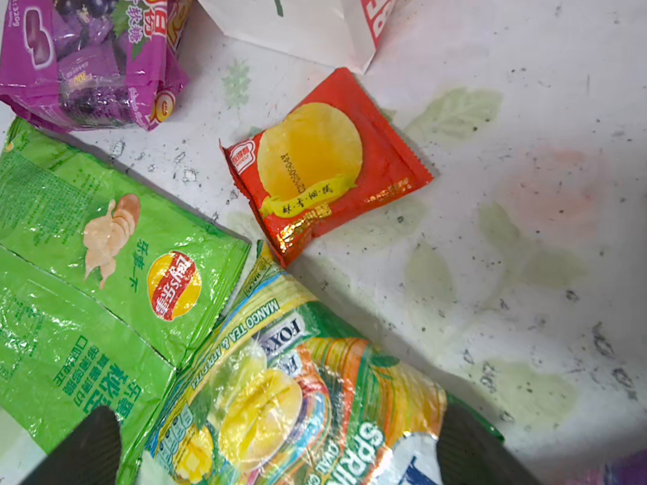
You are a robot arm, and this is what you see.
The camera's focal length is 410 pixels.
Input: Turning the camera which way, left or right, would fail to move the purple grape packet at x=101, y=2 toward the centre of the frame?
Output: Right
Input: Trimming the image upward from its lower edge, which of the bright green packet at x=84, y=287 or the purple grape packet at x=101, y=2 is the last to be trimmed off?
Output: The purple grape packet
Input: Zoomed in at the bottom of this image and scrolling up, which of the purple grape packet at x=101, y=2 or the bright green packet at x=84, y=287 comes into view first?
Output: The bright green packet
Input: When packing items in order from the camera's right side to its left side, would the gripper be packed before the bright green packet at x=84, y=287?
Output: Yes
